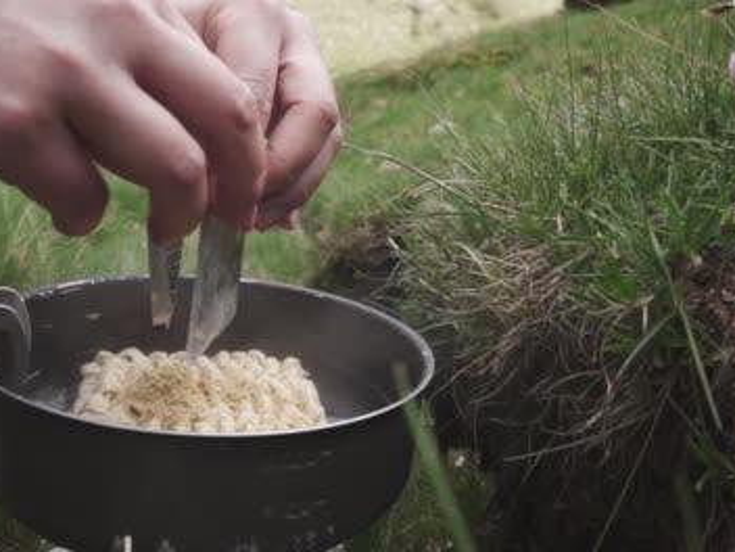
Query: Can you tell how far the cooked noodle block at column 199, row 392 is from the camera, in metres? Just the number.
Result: 0.623
